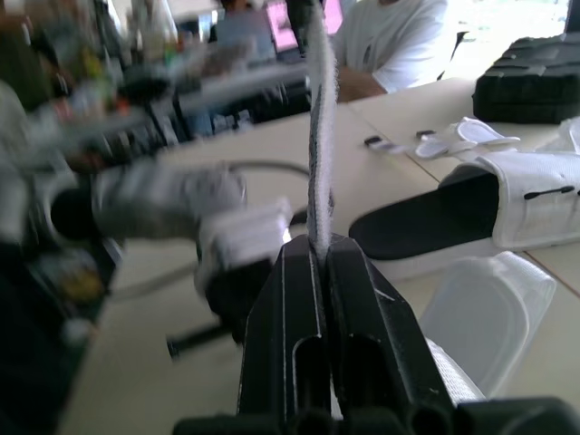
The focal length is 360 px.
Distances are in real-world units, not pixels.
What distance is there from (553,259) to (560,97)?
11.67 inches

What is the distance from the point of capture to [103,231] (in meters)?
0.302

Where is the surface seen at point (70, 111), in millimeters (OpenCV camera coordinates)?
(-692, -337, 1103)

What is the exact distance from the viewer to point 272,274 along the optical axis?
0.242ft

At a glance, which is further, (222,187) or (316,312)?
(222,187)

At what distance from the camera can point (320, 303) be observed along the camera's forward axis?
66mm

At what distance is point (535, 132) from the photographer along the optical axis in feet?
1.577

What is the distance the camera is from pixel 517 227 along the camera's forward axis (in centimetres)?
28.8

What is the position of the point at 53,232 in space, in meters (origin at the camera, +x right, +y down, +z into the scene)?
(-0.200, 0.011, 0.295)

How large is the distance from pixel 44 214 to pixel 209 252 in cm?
17.9

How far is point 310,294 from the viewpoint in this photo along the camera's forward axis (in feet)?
0.219

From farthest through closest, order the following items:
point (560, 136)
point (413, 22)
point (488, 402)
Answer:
point (413, 22) → point (560, 136) → point (488, 402)

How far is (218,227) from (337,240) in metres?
0.141

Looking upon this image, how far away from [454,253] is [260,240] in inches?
7.14

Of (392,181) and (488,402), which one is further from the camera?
(392,181)

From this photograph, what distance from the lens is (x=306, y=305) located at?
0.065 metres

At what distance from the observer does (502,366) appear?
0.152 metres

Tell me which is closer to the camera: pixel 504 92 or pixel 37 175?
pixel 37 175

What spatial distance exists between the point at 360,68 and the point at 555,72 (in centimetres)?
64.8

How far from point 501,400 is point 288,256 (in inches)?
1.78

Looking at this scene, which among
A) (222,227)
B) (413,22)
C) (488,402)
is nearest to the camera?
(488,402)

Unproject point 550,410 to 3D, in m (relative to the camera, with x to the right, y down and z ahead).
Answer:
(0.038, 0.028, 0.051)

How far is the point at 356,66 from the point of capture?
1.054 metres
